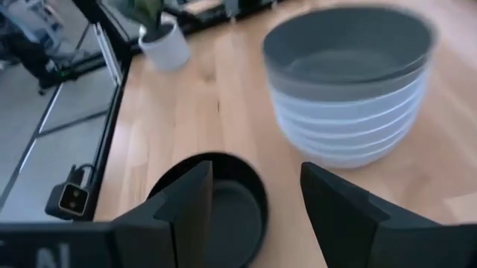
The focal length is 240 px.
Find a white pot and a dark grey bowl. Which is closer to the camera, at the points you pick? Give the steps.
White pot: pixel (166, 51), depth ≈ 54.0 cm
Dark grey bowl: pixel (341, 45), depth ≈ 30.3 cm
Depths: 30.3 < 54.0
Closer: dark grey bowl
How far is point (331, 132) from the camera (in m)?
0.248
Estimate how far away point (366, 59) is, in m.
0.295
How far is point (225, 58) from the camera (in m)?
0.549
